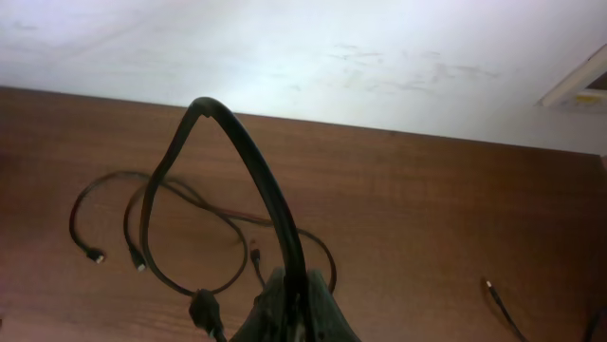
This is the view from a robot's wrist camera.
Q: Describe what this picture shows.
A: A dark gripper at the bottom edge is near a looped black cable, with more dark cables lying on a brown wooden-looking surface beside a pale area.
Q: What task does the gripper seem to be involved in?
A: Handling or sorting cables
Q: Which is the more distant of point <468, 68> and point <322, 86>?
A: point <322, 86>
Q: Could you estimate how far point <376, 329> is from the camera? Round it.
A: 49 cm
Q: Estimate the distance between the camera and point <138, 218>. Round it.
A: 55 cm
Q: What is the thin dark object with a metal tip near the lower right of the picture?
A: It is the end of a cable with a small plug.
Q: What's the distance from my viewpoint to the pale wall at <331, 47>? Round it.
A: 47 cm
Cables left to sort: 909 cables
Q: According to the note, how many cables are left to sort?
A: There are 909 cables left to sort.
